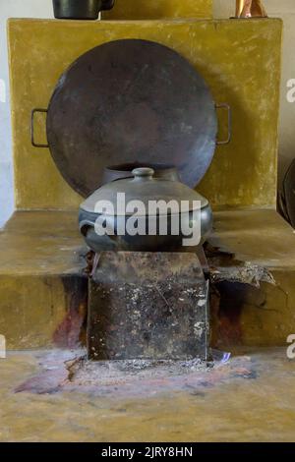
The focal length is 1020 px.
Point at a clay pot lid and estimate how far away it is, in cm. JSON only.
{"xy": [144, 194], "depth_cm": 244.6}
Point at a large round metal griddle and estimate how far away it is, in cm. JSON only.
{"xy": [130, 114], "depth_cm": 303.0}
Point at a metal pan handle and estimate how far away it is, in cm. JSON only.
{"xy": [228, 123], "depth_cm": 303.7}
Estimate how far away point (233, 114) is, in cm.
308.5
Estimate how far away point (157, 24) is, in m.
3.017
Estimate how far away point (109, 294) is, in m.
2.427
